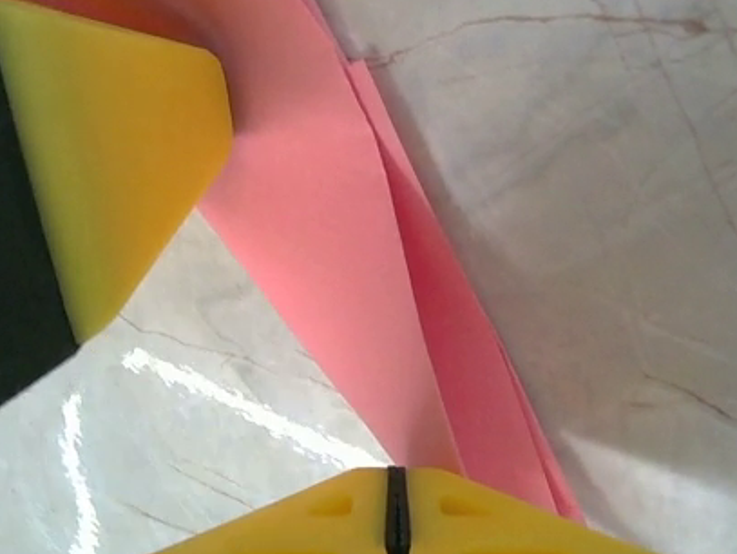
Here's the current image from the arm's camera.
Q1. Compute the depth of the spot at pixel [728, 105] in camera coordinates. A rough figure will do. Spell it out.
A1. Seventy-five millimetres

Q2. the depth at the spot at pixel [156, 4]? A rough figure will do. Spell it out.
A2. One hundred one millimetres

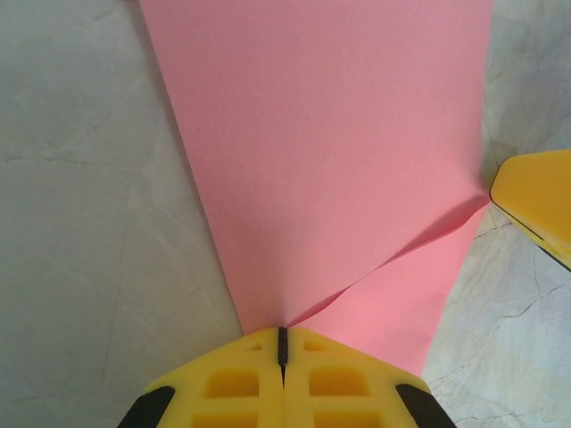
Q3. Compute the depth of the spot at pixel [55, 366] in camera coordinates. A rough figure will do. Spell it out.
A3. Sixty-eight millimetres

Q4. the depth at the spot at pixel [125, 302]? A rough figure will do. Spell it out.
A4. Seventy-two millimetres

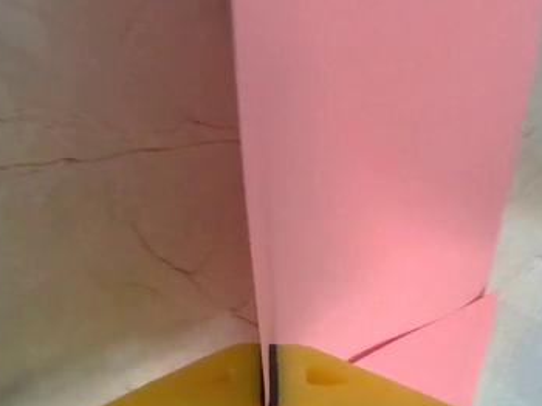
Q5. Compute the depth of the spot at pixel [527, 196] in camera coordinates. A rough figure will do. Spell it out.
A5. One hundred sixty-three millimetres

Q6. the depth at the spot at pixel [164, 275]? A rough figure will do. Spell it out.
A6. Ninety-five millimetres

